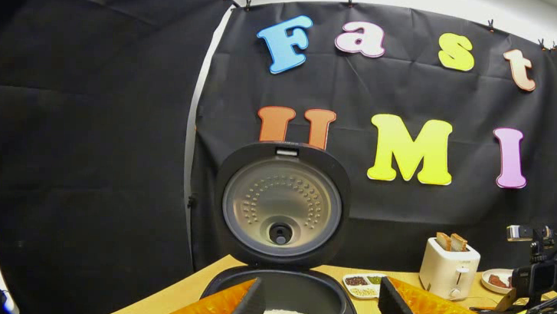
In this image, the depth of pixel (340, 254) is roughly 817 millimetres.
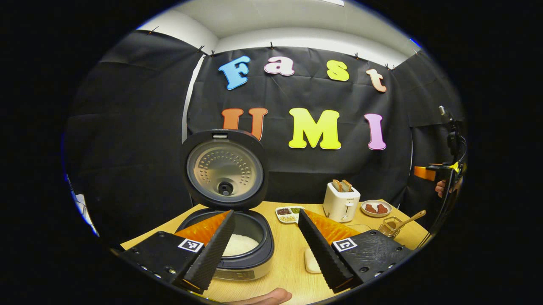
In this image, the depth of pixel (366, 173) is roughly 712 millimetres.
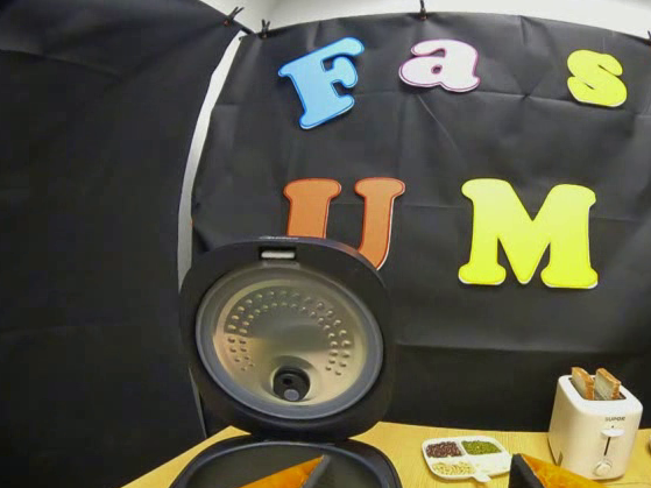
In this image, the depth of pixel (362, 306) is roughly 338 millimetres.
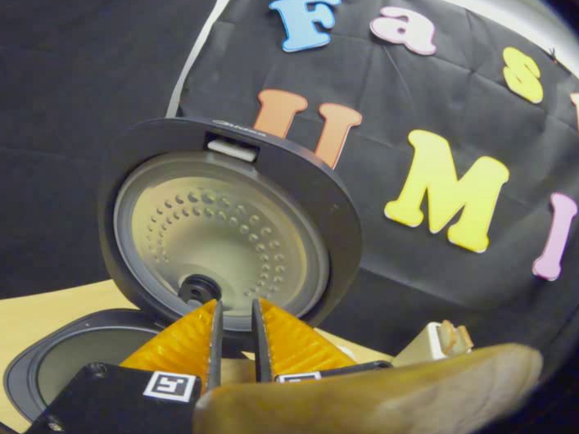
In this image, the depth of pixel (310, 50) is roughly 709 millimetres.
